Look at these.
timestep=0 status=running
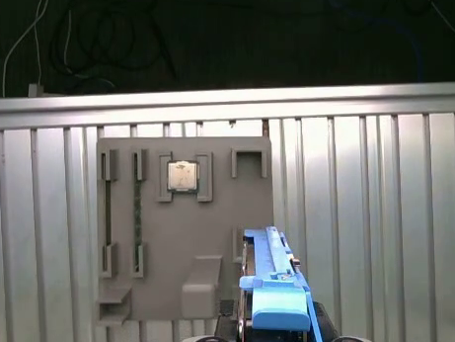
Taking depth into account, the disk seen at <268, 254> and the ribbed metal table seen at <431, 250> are 36.6 cm apart.
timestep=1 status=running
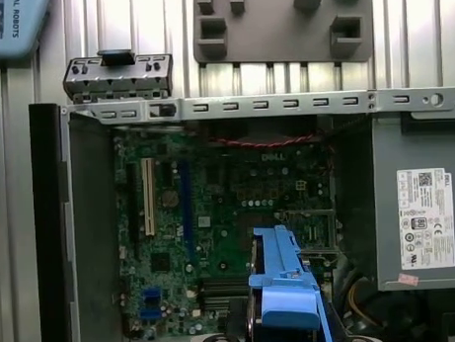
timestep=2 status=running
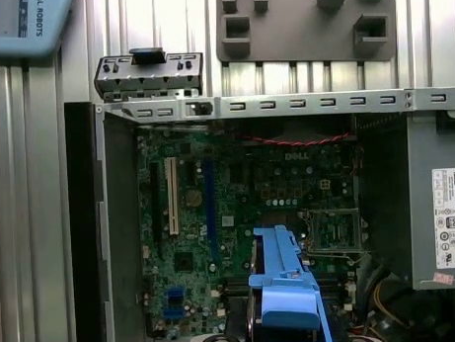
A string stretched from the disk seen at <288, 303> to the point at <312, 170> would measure 32.8 cm.
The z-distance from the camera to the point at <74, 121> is 29.3 cm.
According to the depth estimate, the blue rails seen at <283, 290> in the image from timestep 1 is 12.8 cm from the camera.
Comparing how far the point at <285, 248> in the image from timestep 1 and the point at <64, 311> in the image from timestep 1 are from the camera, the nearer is the point at <285, 248> in the image from timestep 1.
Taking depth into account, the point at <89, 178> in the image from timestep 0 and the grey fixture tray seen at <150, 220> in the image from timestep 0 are 8.9 cm apart.
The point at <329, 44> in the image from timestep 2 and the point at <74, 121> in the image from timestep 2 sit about 29.4 cm from each other.
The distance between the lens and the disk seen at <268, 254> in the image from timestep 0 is 18.0 cm.
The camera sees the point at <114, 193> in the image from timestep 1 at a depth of 44.6 cm.
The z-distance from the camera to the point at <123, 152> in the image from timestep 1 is 45.0 cm.
